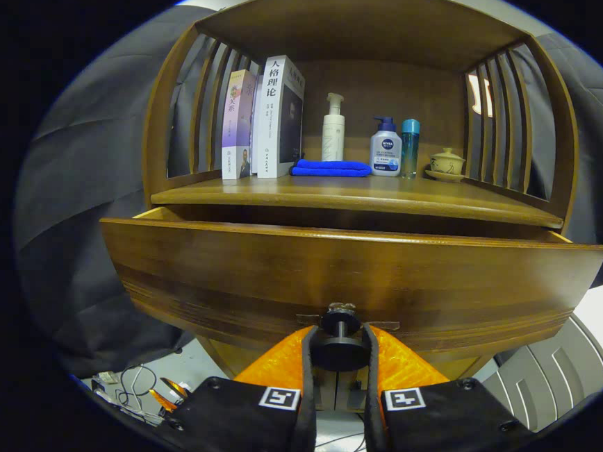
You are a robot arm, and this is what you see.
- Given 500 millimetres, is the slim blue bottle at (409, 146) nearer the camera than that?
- Yes.
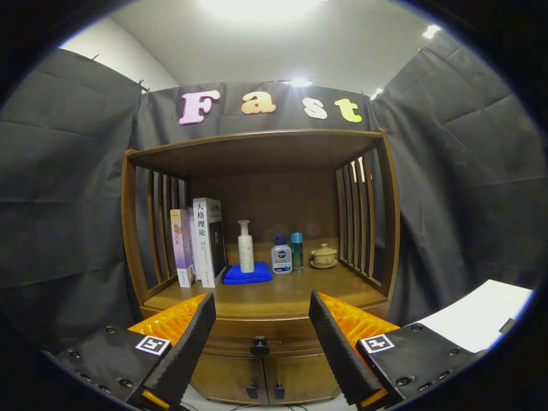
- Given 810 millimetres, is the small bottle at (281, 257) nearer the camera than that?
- Yes.
